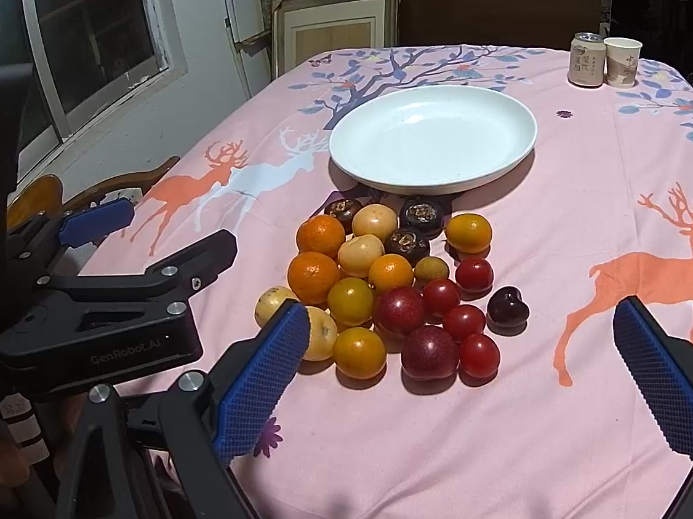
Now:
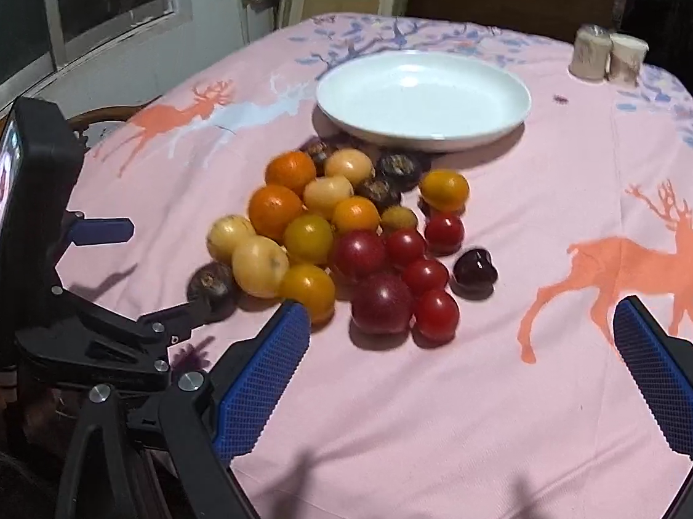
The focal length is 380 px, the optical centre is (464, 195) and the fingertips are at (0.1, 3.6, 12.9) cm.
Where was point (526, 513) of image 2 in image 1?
[576, 518]
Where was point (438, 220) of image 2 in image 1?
[467, 265]
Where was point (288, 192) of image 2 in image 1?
[323, 258]
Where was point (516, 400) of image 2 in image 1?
[558, 422]
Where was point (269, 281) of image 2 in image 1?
[322, 346]
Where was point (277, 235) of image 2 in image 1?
[320, 301]
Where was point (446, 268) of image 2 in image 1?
[481, 311]
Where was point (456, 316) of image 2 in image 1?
[497, 356]
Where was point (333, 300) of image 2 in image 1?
[384, 356]
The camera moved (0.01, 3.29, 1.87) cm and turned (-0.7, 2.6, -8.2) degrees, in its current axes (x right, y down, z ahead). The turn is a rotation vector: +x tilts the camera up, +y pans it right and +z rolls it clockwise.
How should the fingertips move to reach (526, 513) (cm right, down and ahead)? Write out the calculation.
Same point in image 1: (576, 518)
Lens distortion: too large to triangulate
Depth by eye ≈ 13.7 cm
Right of the camera ≈ 3.1 cm
Down from the camera ≈ 15.8 cm
Offset = (right, down, depth) - fingertips = (3.1, 15.8, 13.7) - (0.1, 3.6, 12.9) = (3.0, 12.2, 0.8) cm
If I closed now, would that point be between the fingertips? no
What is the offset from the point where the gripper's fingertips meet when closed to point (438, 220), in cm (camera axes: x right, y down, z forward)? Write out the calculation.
Same point in image 1: (467, 265)
Lens distortion: small
Corrected for the turn = (467, 265) rotated by (0.7, -2.6, 8.2) degrees = (440, 259)
Shift in y = 259 - 220 = 39 px
Pixels from centre = 259 - 195 = 64 px
Depth = (focal length · move down - pixels from centre · move ahead) / shift = (380 · 3.29 - 64 · 1.87) / 39 = (1250.2 - 119.68) / 39 = 1130.52 / 39 = 29.0 cm
Right of the camera = (x - centre x) · depth / focal length = (438 - 464) · 29.0 / 380 = -2.0 cm
Down from the camera = (y - centre y) · depth / focal length = (220 - 195) · 29.0 / 380 = 1.9 cm
Offset = (right, down, depth) - fingertips = (-2.0, 1.9, 29.0) - (0.1, 3.6, 12.9) = (-2.1, -1.7, 16.1) cm
If I closed now, would that point be between the fingertips? no
